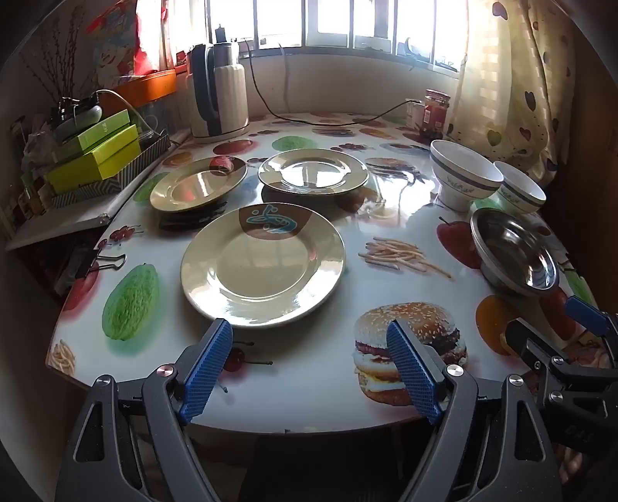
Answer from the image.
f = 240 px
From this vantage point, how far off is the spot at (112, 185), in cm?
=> 33.3 centimeters
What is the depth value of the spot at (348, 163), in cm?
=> 32.7 centimeters
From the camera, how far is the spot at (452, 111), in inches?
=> 21.2 inches
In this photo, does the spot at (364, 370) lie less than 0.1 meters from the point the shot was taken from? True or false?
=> false
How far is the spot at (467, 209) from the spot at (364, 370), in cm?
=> 26.6 centimeters
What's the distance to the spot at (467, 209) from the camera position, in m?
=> 0.273 meters
